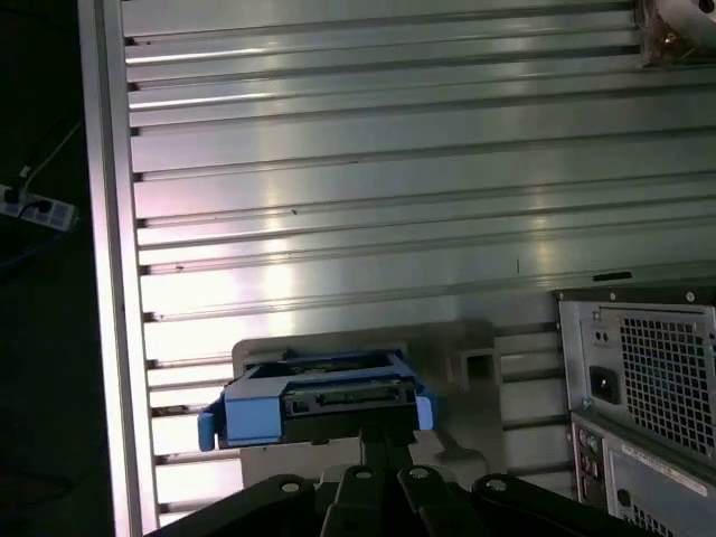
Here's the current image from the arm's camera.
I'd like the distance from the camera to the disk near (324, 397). The depth is 0.221 m.
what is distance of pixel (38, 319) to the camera 1.164 m or so.
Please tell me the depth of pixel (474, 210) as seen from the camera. That's 0.382 m.
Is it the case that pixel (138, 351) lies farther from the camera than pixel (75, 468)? No.
